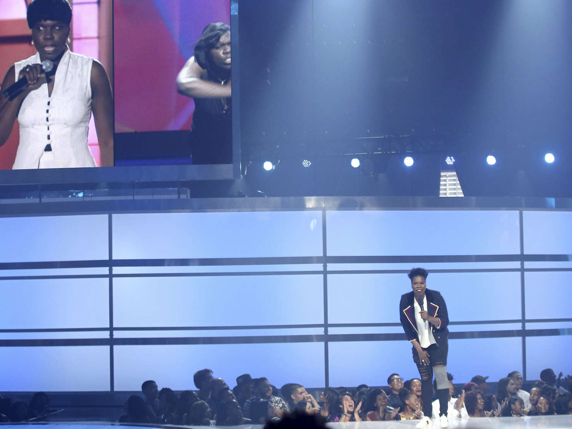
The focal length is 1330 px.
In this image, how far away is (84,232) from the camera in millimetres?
16397

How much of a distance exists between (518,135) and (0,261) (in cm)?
1198

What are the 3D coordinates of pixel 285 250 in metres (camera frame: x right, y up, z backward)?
(0.00, -0.44, -16.07)

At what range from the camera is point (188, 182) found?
22793mm

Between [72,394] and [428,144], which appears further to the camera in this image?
[428,144]

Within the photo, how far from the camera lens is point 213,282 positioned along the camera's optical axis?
16.1 meters

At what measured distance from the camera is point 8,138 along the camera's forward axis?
17.7 metres

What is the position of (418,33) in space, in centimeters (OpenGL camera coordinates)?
(250, 342, -2510)

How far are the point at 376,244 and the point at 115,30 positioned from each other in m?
4.61

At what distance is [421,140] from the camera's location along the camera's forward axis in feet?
84.9

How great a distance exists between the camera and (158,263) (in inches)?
638

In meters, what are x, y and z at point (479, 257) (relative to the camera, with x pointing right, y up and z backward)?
(2.35, -0.52, -16.20)

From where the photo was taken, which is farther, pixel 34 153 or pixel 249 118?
pixel 249 118

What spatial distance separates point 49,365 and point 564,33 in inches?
507

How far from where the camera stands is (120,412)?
15.5m

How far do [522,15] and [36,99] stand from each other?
10.7m

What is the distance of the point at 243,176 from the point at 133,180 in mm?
8824

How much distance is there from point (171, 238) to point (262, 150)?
9343 mm

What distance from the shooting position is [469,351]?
1602 cm

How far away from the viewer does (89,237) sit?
1638cm

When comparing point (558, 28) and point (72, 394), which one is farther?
point (558, 28)
